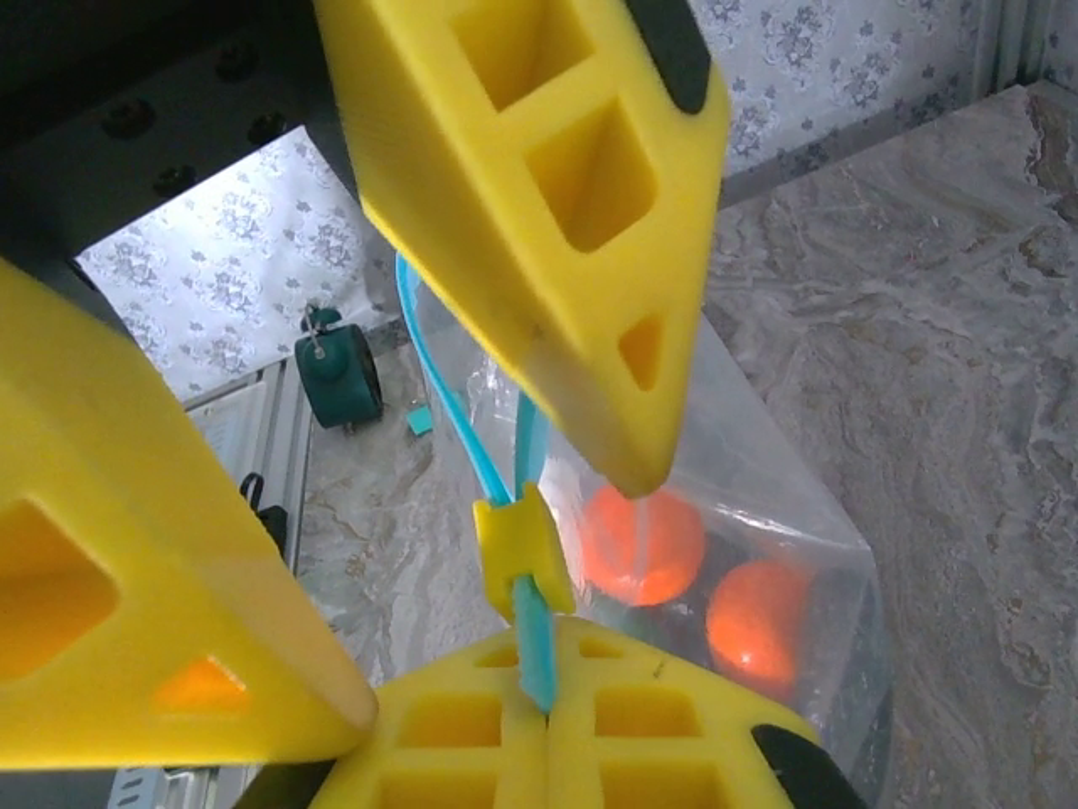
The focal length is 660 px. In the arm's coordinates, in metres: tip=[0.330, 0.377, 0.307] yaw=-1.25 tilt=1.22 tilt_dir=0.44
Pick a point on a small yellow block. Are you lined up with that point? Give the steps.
Small yellow block: at (517, 531)
Spot straight below the gripper: (548, 654)
Offset right in the image ≈ 0.004 m
Offset up in the image ≈ 0.005 m
Image right, in the arm's axes = (cos(yaw), sin(yaw)) = (cos(-1.25), sin(-1.25)) = (0.315, -0.949)
Image up, in the arm's axes = (-sin(yaw), cos(yaw)) = (0.949, 0.315)
Move = offset right × image right + offset up × image up = 0.004 × (0.315, -0.949) + 0.005 × (0.949, 0.315) = (0.006, -0.002) m
New position = tip + move = (0.330, 0.377) + (0.006, -0.002) = (0.336, 0.375) m
Length of the move = √(0.006² + (-0.002)²) = 0.006 m
Lined up (within 0.02 m)? 0.006 < 0.02, so yes
